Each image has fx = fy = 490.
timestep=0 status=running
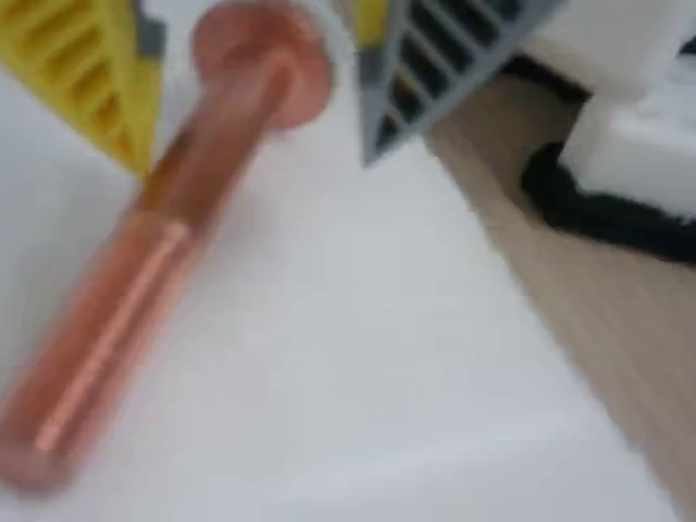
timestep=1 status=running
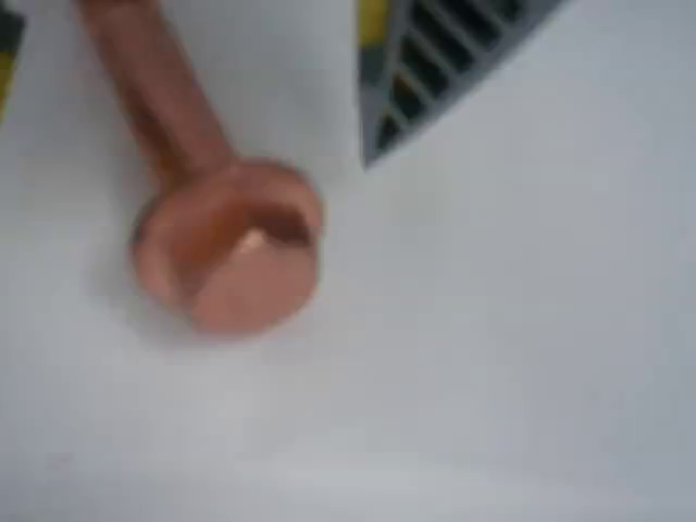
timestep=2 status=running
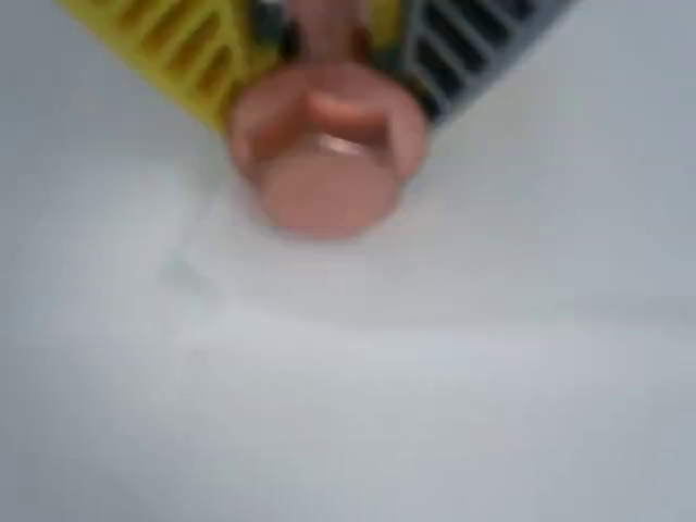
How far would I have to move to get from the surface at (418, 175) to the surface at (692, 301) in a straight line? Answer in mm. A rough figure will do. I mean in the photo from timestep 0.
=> 93
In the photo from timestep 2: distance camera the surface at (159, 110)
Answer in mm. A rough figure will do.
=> 114
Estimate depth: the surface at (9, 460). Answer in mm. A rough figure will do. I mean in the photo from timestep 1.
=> 169
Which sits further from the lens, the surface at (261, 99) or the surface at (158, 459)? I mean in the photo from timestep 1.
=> surface at (158, 459)
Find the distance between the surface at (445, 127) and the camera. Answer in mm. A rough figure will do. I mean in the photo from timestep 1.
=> 130
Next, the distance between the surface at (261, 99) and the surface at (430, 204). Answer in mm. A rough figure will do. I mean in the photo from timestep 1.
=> 54
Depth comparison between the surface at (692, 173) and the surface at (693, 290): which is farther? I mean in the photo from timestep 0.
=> surface at (693, 290)
